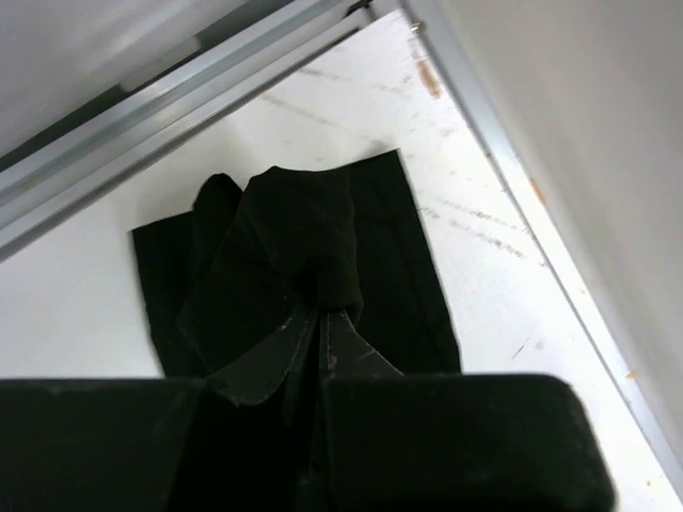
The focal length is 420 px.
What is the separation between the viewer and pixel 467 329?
34.1 cm

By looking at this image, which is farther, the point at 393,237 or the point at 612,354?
the point at 612,354

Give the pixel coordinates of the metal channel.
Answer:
(159, 107)

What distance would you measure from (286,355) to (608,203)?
0.306m

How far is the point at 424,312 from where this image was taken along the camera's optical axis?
1.063 ft

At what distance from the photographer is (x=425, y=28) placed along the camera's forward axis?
0.324 metres

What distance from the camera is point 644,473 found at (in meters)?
0.398

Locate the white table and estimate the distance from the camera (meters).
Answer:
[84,300], 0.270 meters

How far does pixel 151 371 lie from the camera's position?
0.923ft

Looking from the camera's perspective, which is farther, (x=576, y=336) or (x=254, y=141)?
(x=576, y=336)

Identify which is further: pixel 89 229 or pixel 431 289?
pixel 431 289

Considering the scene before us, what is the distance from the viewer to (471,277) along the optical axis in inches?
13.38

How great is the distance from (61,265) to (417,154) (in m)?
0.262

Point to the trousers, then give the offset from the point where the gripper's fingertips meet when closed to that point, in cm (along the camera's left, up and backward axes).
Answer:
(304, 229), offset (0.6, 2.5, 0.4)

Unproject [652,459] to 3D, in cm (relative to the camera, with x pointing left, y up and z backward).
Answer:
(-31.3, -20.6, -40.0)

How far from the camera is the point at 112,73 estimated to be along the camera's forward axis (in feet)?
0.974

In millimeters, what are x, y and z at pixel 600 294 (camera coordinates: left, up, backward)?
(-232, -37, -361)

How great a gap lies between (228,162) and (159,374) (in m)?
0.155

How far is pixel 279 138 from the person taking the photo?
0.297 meters

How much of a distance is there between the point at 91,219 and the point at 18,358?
100 millimetres
